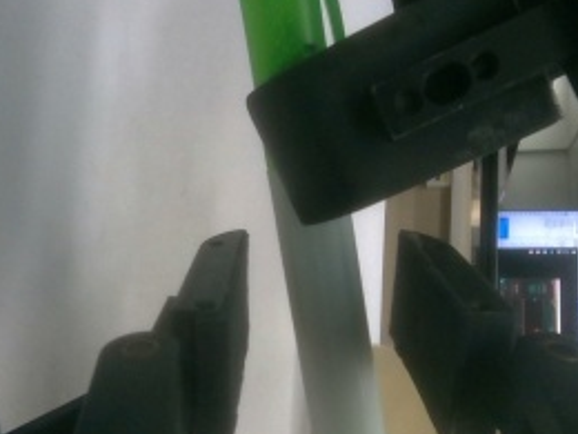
Give me the difference in range between point 138,85 and point 521,390, the first being farther.
A: 26 cm
B: 7 cm
C: 49 cm
D: 14 cm

B: 7 cm

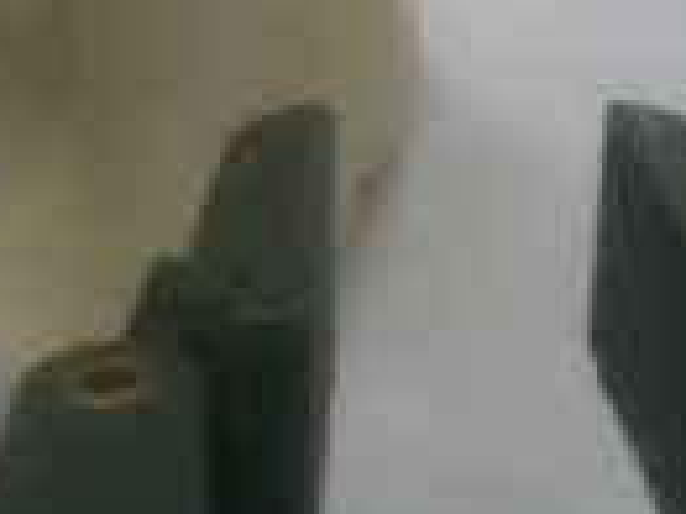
Give me the difference in range between point 515,464 and point 311,354, the first being farther.
A: 16 cm
B: 28 cm
C: 5 cm
D: 9 cm

D: 9 cm

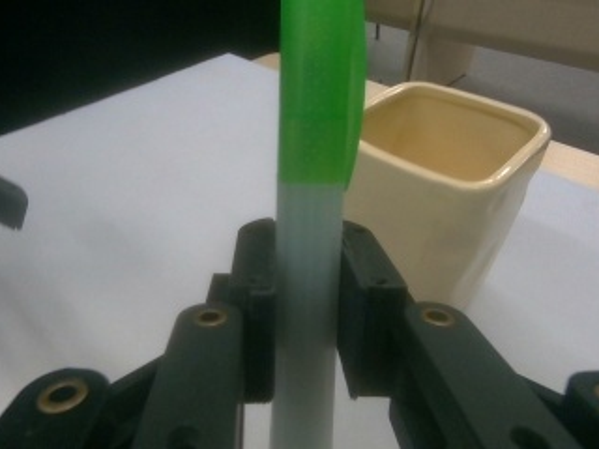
Give me the difference in range between point 489,70 and point 487,154, the first being farther.
A: 192 cm
B: 312 cm
C: 506 cm

A: 192 cm

